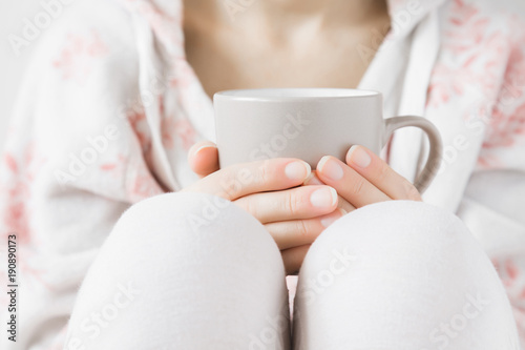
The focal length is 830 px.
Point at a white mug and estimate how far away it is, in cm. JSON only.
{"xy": [310, 126], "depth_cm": 44.8}
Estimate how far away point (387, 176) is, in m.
0.512
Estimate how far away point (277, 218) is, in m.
0.481
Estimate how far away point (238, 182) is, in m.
0.483
